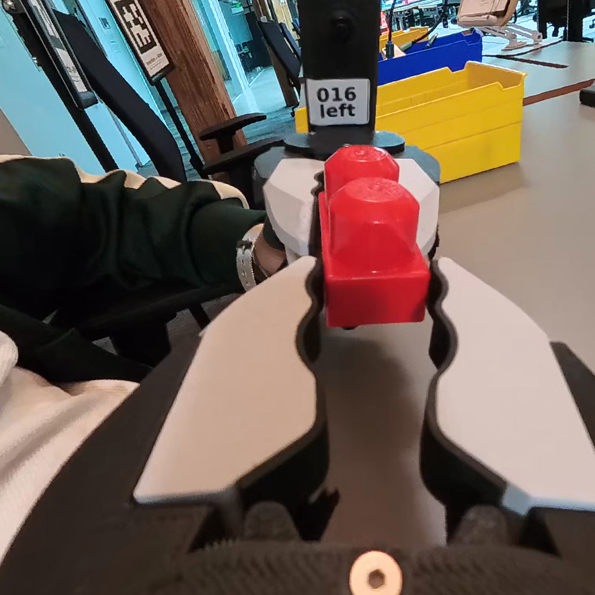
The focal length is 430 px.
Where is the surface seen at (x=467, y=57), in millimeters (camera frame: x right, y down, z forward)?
(337, -475, 772)

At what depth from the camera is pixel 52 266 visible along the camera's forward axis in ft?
1.390

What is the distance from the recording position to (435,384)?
8.0 centimetres

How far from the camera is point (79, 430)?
0.296m

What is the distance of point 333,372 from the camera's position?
0.309 m

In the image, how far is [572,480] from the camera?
2.35 inches

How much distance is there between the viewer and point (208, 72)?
176.0 centimetres

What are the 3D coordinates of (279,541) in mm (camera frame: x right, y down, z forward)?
(-2, 33, 60)

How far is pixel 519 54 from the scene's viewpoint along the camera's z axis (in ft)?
3.375

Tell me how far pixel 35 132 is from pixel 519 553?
4.587 meters

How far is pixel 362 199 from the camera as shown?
11.6 centimetres

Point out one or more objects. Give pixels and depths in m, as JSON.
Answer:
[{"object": "brick", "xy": [373, 262], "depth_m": 0.122}, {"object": "blue bin", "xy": [431, 54], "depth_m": 0.781}]
